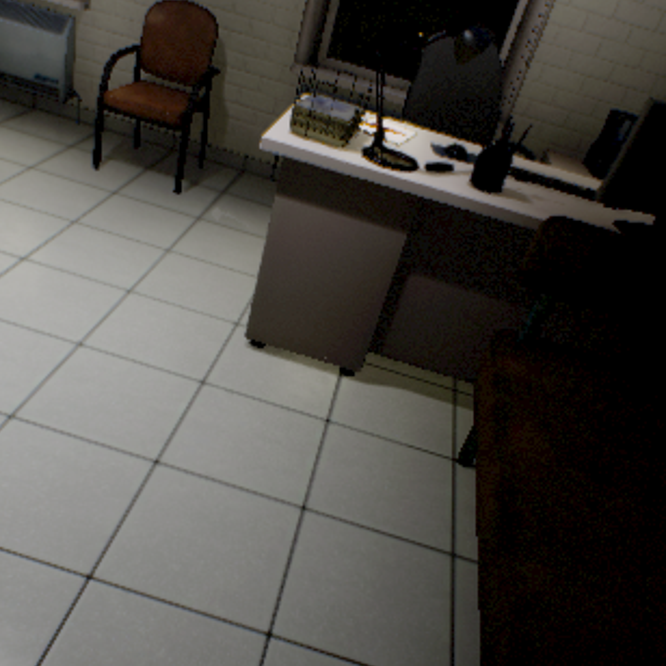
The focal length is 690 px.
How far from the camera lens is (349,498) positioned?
228 cm

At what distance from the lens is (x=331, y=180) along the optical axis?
2.54m

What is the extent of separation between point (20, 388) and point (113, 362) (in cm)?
37

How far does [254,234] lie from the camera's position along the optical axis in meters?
3.95

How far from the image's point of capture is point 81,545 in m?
1.82

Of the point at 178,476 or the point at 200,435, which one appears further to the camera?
the point at 200,435

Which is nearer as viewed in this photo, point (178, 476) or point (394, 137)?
point (178, 476)

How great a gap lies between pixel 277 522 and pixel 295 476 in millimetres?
230

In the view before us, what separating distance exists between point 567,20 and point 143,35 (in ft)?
8.00

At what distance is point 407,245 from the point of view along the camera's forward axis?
2.65 metres

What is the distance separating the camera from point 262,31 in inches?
174

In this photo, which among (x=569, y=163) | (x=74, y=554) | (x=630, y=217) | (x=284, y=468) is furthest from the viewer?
(x=569, y=163)

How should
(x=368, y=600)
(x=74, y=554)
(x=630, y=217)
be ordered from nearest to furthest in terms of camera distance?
1. (x=74, y=554)
2. (x=368, y=600)
3. (x=630, y=217)

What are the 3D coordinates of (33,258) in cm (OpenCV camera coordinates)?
(-136, -32, 310)

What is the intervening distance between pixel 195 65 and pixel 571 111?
89.2 inches

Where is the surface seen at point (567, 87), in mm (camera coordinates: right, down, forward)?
(1358, -1408, 4336)

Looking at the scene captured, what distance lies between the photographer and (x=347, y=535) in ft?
6.99

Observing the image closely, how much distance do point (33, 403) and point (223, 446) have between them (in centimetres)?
66

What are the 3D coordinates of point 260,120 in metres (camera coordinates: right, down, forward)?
(-0.49, -1.36, 4.66)

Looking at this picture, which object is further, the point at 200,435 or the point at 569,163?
the point at 569,163

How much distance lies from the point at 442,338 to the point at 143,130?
9.73 feet

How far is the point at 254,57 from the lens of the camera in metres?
4.50

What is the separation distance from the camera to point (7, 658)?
1.50m
